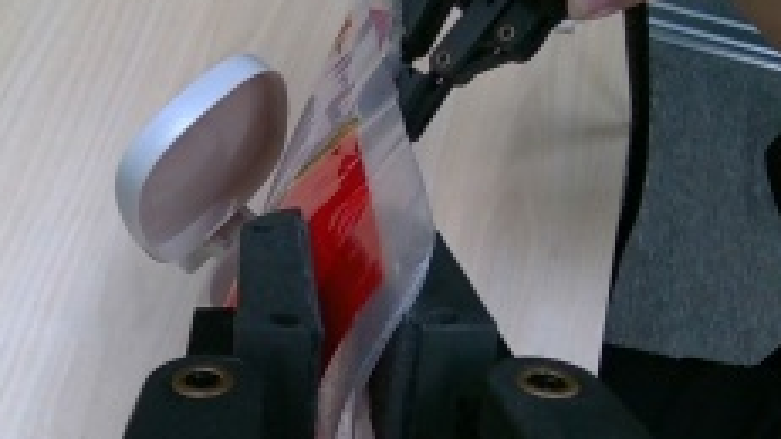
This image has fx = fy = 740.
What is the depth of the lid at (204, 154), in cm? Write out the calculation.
Actual size: about 7.6 cm
Edge pixels: (146, 249), (262, 63)
Apparent size = sqrt((262 - 146)^2 + (249 - 63)^2) = 219 px
Distance = focal length * actual size / apparent size = 740 * 7.6 / 219 = 25.7 cm
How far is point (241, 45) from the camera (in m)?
0.460
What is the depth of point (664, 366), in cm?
47.8
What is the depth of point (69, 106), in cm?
44.1
